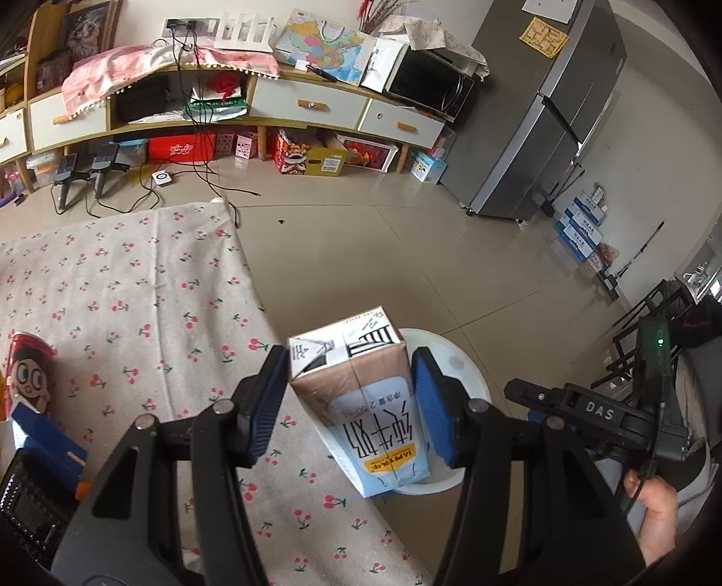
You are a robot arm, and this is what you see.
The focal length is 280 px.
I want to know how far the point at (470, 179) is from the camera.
1356 millimeters
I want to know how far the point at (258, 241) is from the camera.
760 millimeters
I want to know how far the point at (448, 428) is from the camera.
68 millimeters
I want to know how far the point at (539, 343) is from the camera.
919 millimeters
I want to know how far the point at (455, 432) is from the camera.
66 millimeters
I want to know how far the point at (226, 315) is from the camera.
244 millimeters
